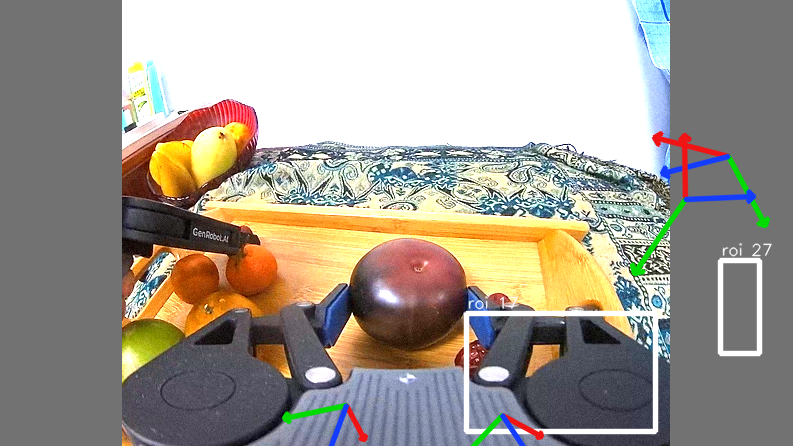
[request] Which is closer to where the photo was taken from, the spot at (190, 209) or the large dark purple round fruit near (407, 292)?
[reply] The large dark purple round fruit near (407, 292)
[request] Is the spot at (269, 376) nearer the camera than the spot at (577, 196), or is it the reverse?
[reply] The spot at (269, 376)
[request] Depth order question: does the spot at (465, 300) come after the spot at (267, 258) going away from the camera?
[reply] No
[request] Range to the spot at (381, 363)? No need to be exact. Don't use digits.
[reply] One hundred fifty-four millimetres
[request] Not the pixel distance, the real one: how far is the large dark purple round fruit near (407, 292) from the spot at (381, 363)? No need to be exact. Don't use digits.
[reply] Fifty-nine millimetres
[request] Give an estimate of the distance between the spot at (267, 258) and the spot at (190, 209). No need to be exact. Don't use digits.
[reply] Two hundred seventy-two millimetres
